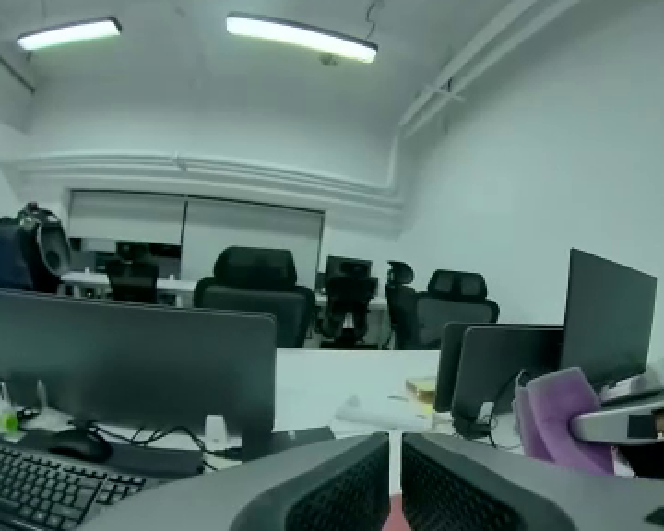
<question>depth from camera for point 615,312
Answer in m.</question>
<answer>about 0.507 m</answer>
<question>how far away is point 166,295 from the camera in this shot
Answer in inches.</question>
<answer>about 114.2 in</answer>
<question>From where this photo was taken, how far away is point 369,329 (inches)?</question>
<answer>about 130.5 in</answer>
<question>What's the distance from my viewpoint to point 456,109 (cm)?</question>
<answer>about 257.0 cm</answer>
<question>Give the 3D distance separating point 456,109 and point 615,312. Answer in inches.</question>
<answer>about 109.3 in</answer>
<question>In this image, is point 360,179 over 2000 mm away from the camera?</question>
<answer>yes</answer>
